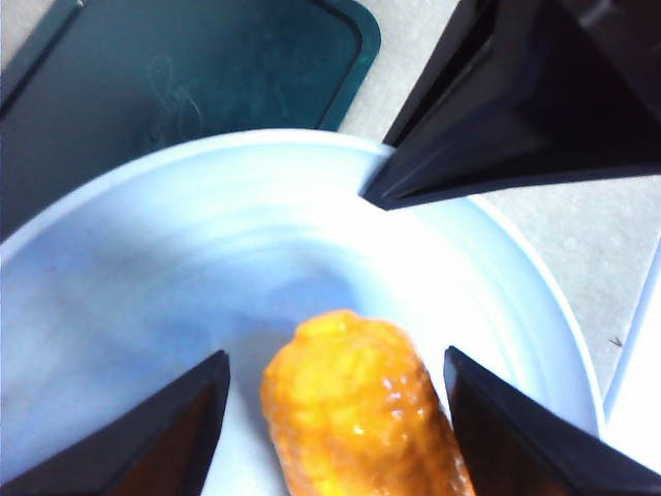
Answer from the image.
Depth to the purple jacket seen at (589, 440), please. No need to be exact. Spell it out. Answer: purple jacket not found
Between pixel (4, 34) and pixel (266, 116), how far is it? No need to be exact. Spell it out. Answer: fifteen centimetres
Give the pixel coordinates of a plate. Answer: (156, 300)
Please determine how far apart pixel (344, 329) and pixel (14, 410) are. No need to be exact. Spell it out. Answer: nine centimetres
